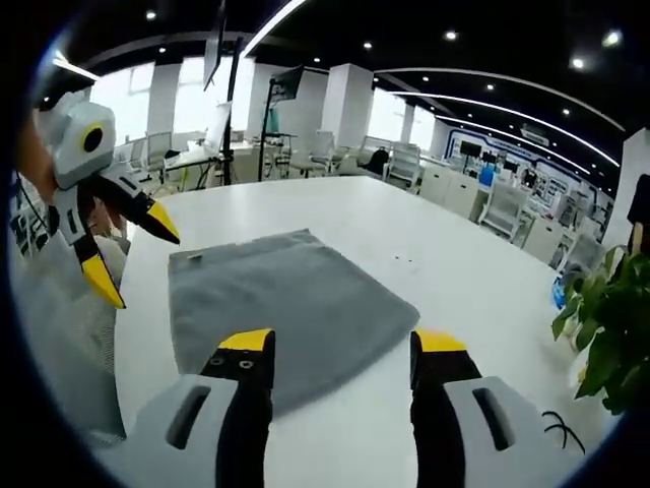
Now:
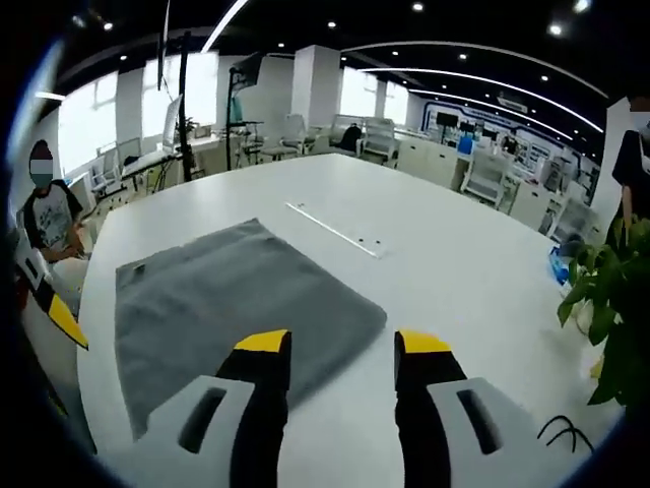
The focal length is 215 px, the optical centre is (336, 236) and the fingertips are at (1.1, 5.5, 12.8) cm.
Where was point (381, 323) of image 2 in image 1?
[415, 321]
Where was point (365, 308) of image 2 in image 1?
[404, 309]
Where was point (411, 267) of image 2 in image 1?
[437, 283]
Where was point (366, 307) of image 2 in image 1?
[404, 308]
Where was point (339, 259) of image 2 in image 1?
[381, 271]
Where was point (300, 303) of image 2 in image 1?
[351, 301]
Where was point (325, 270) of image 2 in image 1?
[372, 278]
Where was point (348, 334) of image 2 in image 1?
[390, 328]
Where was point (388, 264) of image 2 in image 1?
[419, 279]
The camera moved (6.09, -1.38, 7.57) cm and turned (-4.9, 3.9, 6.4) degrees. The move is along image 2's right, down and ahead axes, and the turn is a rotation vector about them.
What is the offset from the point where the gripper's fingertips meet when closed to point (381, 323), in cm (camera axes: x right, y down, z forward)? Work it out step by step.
In image 1: (415, 321)
Lens distortion: too large to triangulate
Depth by eye ≈ 25.5 cm
Right of the camera ≈ 5.8 cm
Down from the camera ≈ 11.1 cm
Offset = (right, down, depth) - fingertips = (5.8, 11.1, 25.5) - (1.1, 5.5, 12.8) = (4.7, 5.6, 12.7) cm
Between the fingers? no
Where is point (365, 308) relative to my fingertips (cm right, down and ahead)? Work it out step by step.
In image 1: (404, 309)
Lens distortion: too large to triangulate
Depth by eye ≈ 27.5 cm
Right of the camera ≈ 3.9 cm
Down from the camera ≈ 9.7 cm
Offset = (right, down, depth) - fingertips = (3.9, 9.7, 27.5) - (1.1, 5.5, 12.8) = (2.8, 4.2, 14.7) cm
Between the fingers? no
